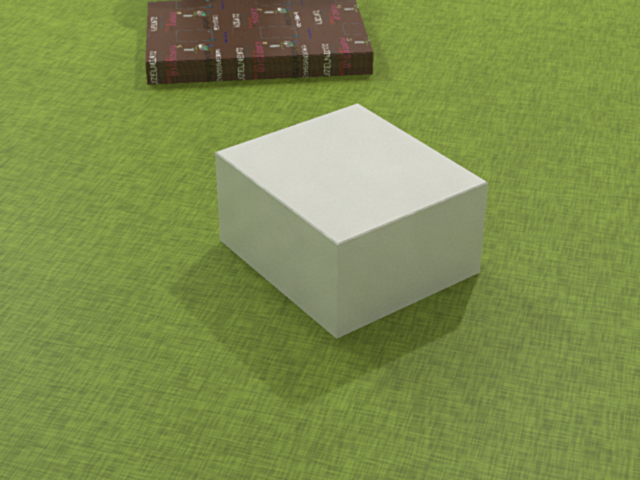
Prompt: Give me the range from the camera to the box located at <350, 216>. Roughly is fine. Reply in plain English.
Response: Somewhere near 26 inches.

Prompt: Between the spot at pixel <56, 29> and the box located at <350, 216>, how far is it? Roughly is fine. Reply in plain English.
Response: About 19 inches, straight-line.

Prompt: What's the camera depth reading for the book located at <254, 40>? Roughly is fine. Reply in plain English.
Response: Around 38 inches.

